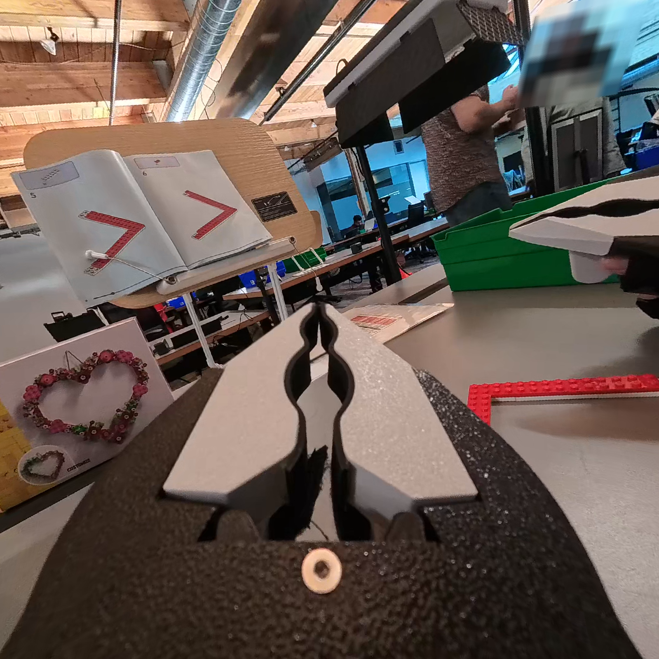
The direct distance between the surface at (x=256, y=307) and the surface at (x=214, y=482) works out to 2.101 m.
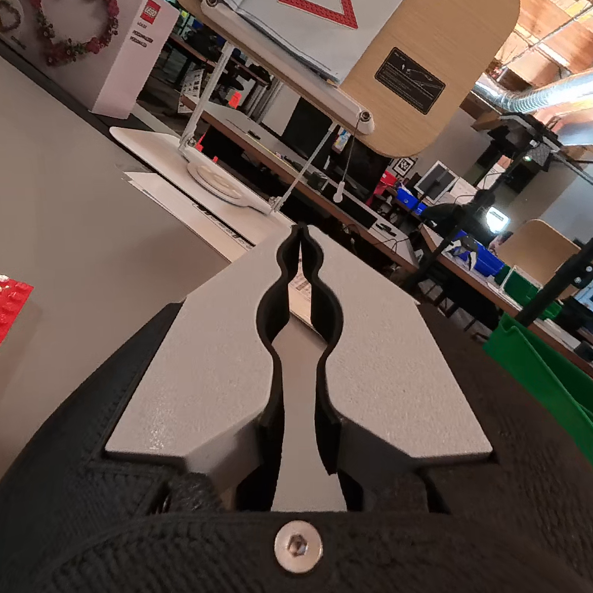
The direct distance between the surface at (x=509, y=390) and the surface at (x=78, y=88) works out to 0.514 m.
